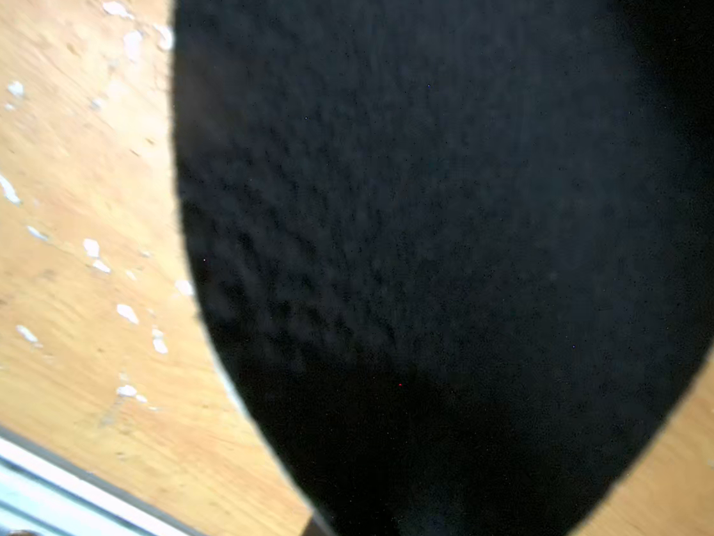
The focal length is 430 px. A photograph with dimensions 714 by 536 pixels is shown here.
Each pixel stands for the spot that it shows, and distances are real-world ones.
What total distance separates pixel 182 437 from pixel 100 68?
0.16m

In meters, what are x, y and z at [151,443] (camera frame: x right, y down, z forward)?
(-0.099, 0.079, 0.236)

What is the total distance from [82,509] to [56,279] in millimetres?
133

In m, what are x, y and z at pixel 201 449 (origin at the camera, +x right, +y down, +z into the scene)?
(-0.075, 0.083, 0.234)

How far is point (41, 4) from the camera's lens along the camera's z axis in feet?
0.48

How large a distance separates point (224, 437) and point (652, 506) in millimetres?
234

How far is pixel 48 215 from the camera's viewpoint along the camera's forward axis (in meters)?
0.18

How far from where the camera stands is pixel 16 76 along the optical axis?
0.517 ft

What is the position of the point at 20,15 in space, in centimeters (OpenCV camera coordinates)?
(-10.7, -7.6, 14.8)

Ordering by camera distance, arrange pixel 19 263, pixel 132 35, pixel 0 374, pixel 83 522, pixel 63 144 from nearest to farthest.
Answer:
pixel 132 35 < pixel 63 144 < pixel 19 263 < pixel 0 374 < pixel 83 522

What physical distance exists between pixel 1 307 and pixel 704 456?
0.34m

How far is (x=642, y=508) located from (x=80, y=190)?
310 millimetres

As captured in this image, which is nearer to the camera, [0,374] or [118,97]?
[118,97]

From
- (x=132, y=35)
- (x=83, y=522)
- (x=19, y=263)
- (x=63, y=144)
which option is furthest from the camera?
(x=83, y=522)

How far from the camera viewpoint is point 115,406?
0.23 metres

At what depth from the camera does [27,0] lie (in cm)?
14.6

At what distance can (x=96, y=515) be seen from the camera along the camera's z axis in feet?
0.86

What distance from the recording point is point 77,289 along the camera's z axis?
19.7 centimetres

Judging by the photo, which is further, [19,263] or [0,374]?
[0,374]

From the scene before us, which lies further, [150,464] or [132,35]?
[150,464]

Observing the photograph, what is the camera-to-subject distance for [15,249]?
190 mm

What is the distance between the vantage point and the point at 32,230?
0.18 metres

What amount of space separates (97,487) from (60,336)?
9.0cm
